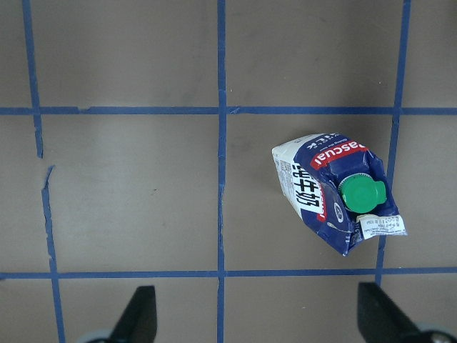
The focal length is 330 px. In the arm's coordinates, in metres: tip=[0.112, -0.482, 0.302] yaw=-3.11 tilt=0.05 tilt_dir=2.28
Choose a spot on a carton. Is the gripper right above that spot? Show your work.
Carton: at (332, 189)
Going straight down, the gripper lands at: (232, 180)
Offset right in the image ≈ 0.078 m
Offset up in the image ≈ 0.023 m, ignoring height (the point only appears below the landing spot because of the viewpoint)
Image right, in the arm's axes = (cos(yaw), sin(yaw)) = (cos(-3.11), sin(-3.11)) = (-1.000, -0.032)
Image up, in the arm's axes = (-sin(yaw), cos(yaw)) = (0.032, -1.000)
Move = offset right * image right + offset up * image up = 0.078 * (-1.000, -0.032) + 0.023 * (0.032, -1.000) = (-0.077, -0.025) m
Target = tip + move = (0.112, -0.482) + (-0.077, -0.025) = (0.035, -0.507) m
Length of the move = sqrt((-0.077)^2 + (-0.025)^2) = 0.081 m
Lined up (within 0.02 m)? 0.081 >= 0.02, so no
